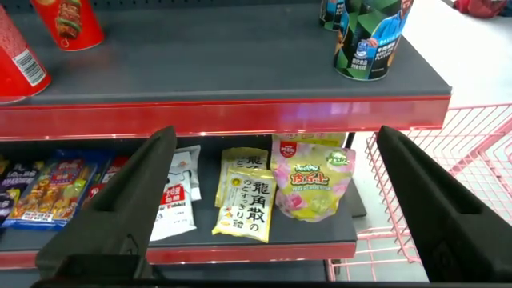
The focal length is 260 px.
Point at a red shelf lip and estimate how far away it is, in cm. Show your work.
Position in the image: (116, 120)
Edges: (224, 101), (225, 134)
Size in pixels = √((225 - 224)² + (134 - 101)²) = 33 px
Physical size ≈ 3.9 cm
Depth = focal length · physical size / size in pixels = 260 · 3.9 / 33 = 30.7 cm
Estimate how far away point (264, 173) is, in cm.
71.4
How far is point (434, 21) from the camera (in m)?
2.68
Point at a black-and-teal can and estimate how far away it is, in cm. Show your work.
Position in the image: (366, 44)
Edges: (345, 31), (398, 42)
Size in pixels = √((398 - 345)² + (42 - 31)²) = 54 px
Physical size ≈ 5.8 cm
Depth = focal length · physical size / size in pixels = 260 · 5.8 / 54 = 27.9 cm
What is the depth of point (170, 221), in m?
0.63
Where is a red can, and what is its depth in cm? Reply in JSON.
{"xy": [68, 17], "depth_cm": 36.4}
